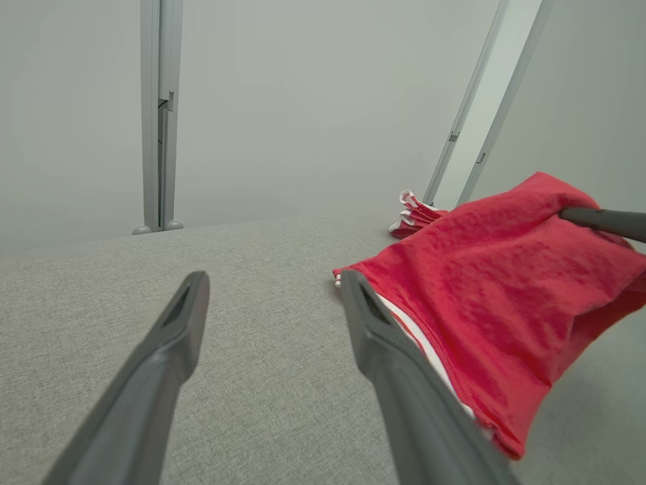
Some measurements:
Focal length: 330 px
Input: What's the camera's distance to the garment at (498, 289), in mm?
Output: 283 mm
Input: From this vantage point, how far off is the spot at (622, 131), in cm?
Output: 87.1 cm
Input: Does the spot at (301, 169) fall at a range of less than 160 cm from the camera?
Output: yes
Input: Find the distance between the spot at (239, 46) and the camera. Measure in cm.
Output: 62.6 cm
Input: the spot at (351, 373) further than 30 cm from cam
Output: no
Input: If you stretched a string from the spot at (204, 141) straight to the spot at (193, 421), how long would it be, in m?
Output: 0.602 m
